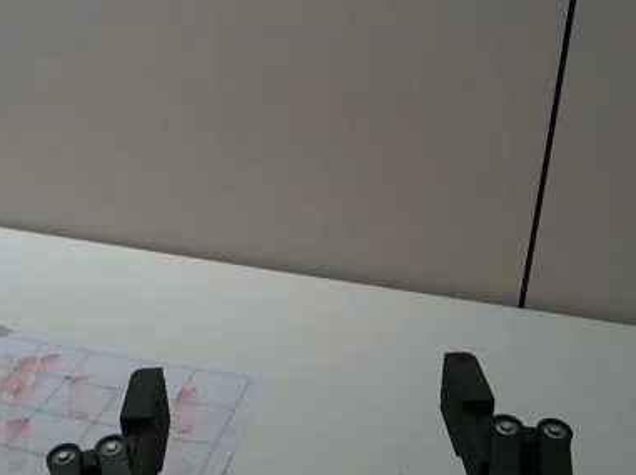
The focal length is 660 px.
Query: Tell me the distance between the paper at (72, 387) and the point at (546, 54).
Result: The distance is about 0.394 metres.
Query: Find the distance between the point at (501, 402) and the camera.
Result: 0.439 metres.
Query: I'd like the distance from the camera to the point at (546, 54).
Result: That's 0.464 metres.
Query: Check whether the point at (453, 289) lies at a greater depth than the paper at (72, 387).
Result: Yes
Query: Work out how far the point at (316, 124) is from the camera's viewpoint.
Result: Maybe 0.522 metres.
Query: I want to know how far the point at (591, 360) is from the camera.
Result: Roughly 0.483 metres.
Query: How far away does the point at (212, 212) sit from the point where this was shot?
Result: The camera is 0.576 metres from the point at (212, 212).
